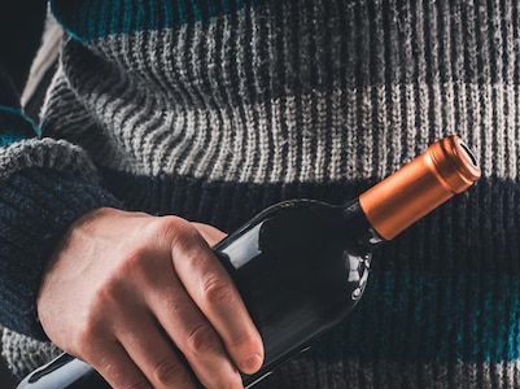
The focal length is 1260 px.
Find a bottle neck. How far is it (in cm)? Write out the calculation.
Position in the image: (419, 187)
Edges: (370, 221), (470, 152)
Size in the image = √((470 - 370)² + (221 - 152)²) = 121 px
Physical size ≈ 5.8 cm
Depth = focal length · physical size / size in the image = 1260 · 5.8 / 121 = 60.4 cm
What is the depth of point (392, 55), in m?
0.723
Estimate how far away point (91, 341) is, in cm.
61.0
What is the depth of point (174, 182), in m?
0.740
